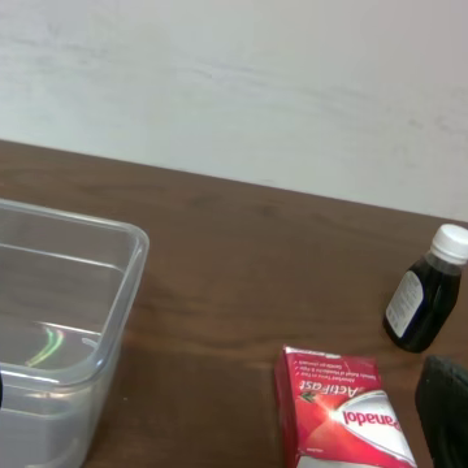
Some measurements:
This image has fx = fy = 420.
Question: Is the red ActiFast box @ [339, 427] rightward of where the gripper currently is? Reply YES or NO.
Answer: YES

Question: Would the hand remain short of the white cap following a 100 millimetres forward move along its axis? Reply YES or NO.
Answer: YES

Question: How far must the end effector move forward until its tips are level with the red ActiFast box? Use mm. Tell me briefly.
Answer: About 106 millimetres.

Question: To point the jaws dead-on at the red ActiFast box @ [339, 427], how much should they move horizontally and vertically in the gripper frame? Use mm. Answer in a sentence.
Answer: Move the gripper 77 millimetres right and 136 millimetres down.

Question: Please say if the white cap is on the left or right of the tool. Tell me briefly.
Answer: Right, no doubt.

